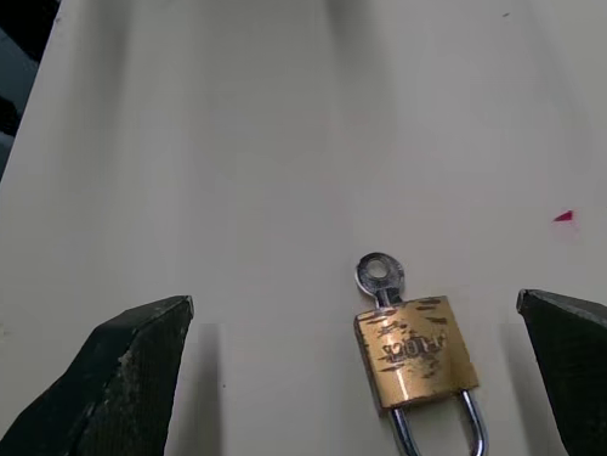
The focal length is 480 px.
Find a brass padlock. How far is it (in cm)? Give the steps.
Pixel: (413, 347)
Endpoints: (371, 381), (466, 350)
Size in pixels = sqrt((466 - 371)^2 + (381 - 350)^2) = 100 px
Real size: about 2.3 cm
Depth = focal length * real size / size in pixels = 480 * 2.3 / 100 = 11.0 cm
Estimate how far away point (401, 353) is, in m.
0.11
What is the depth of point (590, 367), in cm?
7.6
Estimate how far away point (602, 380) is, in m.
0.07
